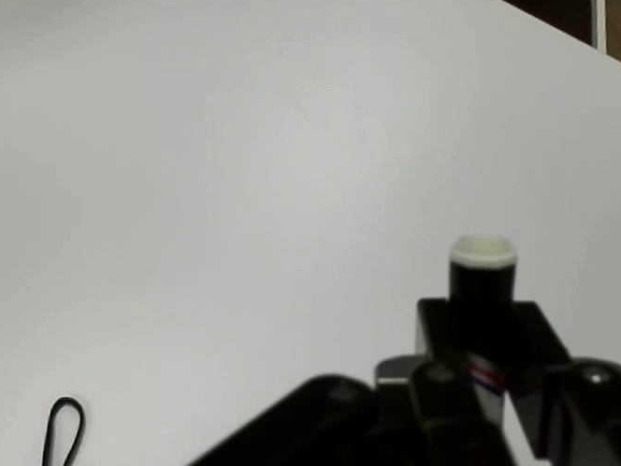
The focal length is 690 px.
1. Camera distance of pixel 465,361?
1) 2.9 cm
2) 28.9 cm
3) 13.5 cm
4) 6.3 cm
3
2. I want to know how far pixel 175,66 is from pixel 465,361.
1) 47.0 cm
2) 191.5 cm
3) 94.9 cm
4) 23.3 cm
1
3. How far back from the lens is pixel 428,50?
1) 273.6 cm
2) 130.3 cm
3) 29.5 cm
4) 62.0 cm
4
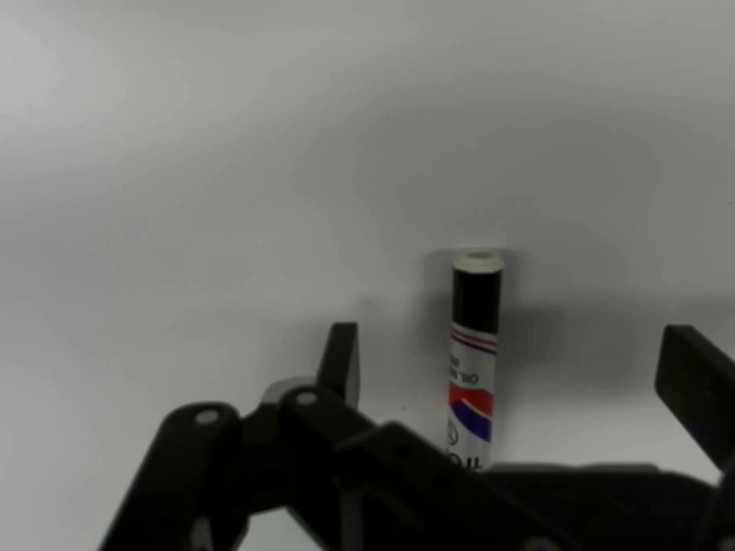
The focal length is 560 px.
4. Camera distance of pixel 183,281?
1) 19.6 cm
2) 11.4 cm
1
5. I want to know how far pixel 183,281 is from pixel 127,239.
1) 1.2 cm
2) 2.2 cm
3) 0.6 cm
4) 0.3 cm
2
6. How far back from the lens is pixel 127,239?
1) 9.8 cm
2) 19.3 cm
2
